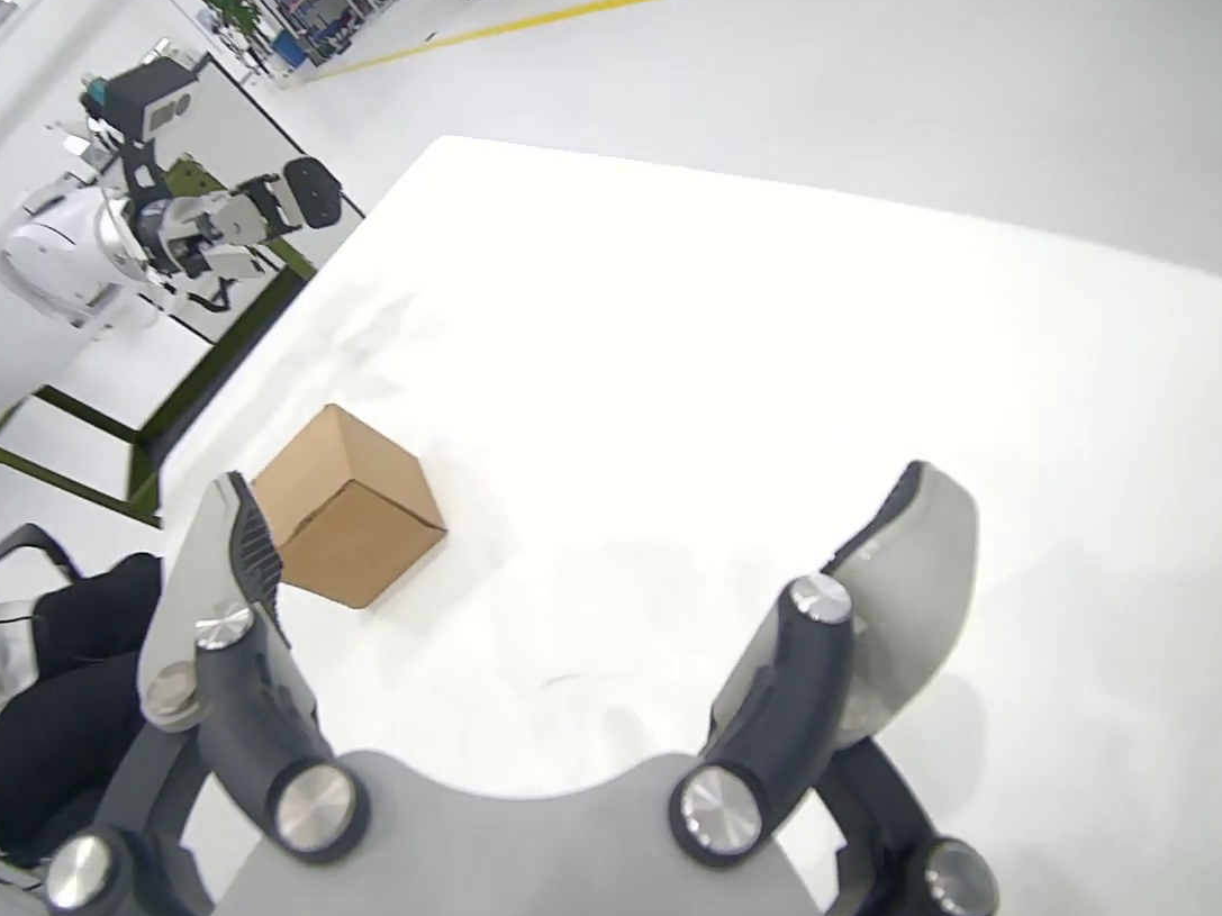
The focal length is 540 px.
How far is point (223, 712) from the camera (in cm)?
6.6
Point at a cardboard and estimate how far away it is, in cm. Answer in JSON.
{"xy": [350, 508], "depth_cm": 30.2}
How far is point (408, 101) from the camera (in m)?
2.424
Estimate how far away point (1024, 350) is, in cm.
20.8
